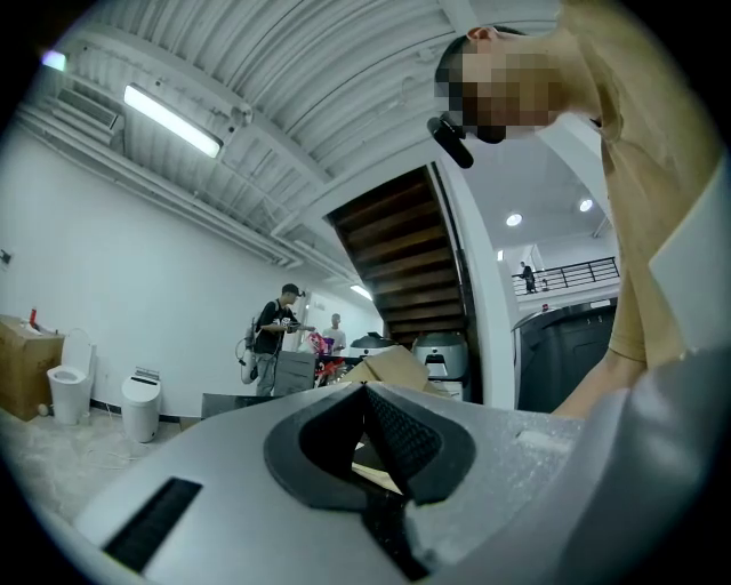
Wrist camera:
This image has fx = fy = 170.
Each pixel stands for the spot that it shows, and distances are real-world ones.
From the spot at pixel column 503, row 230, how far is the spot at pixel column 252, row 197? Answer: 6.91 meters.
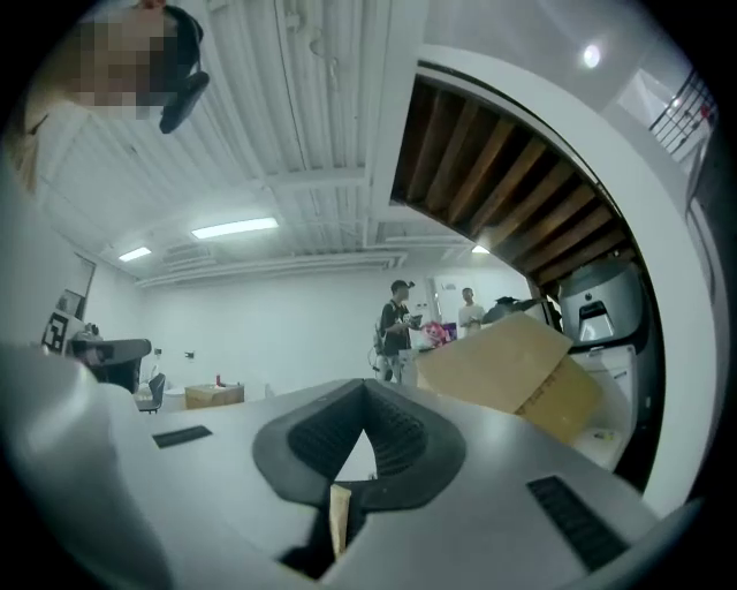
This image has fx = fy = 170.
From the spot at pixel column 234, row 358, how far is the spot at pixel column 291, row 308? Answer: 1.39 meters.
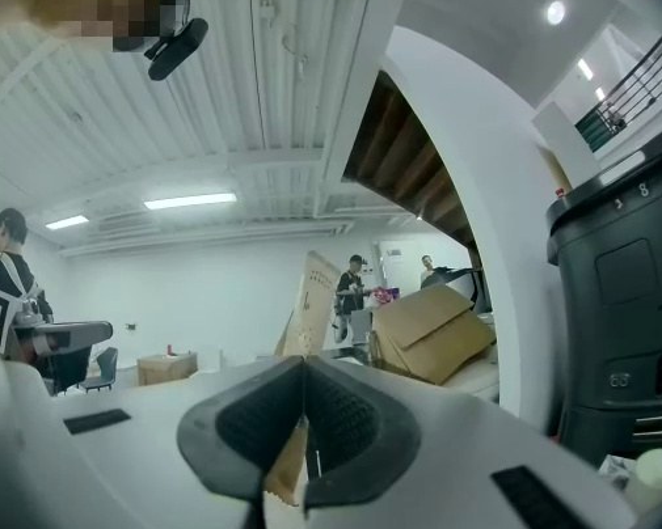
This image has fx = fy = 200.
From the spot at pixel column 281, row 214, how far is the spot at pixel column 125, row 229? Answer: 2.84 meters.
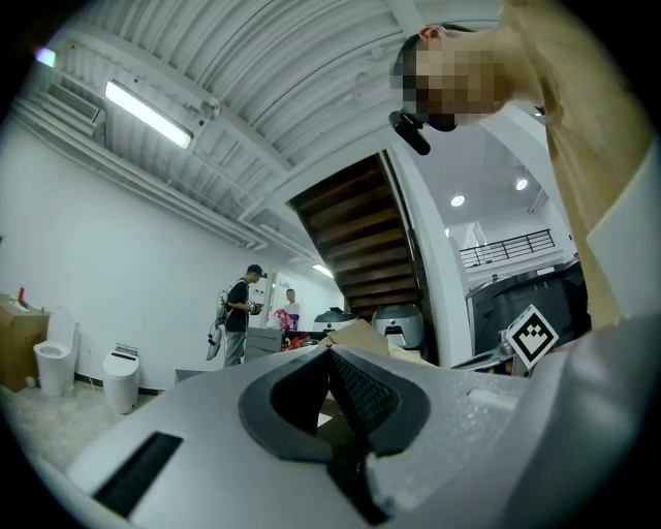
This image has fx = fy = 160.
From the spot at pixel column 342, row 217, how far is the spot at pixel column 256, row 277? Answer: 1.40 meters.
